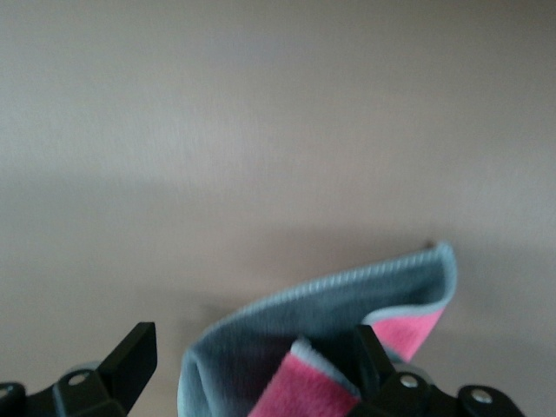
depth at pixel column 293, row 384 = 6 in
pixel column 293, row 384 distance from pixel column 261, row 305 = 2 in
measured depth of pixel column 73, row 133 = 8 in
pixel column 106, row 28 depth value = 7 in
